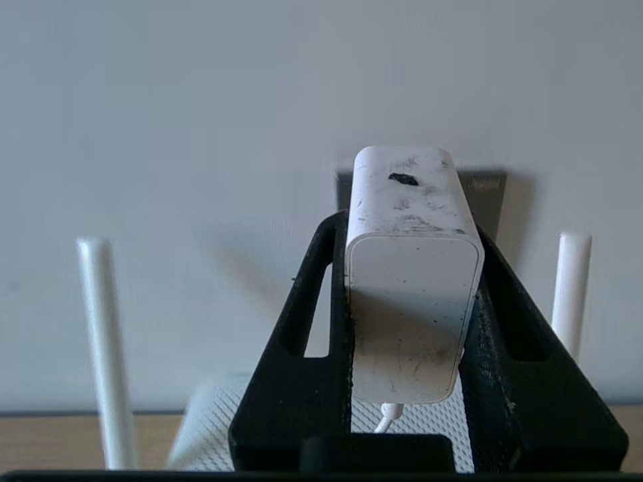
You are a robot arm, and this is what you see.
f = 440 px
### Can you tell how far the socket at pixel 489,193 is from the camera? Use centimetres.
22.9cm

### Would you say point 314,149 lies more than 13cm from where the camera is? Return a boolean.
true

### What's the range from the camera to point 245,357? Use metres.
0.306m

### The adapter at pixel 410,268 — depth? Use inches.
3.7in

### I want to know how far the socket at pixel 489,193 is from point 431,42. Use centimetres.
8.3cm

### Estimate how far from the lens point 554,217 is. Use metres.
0.248m

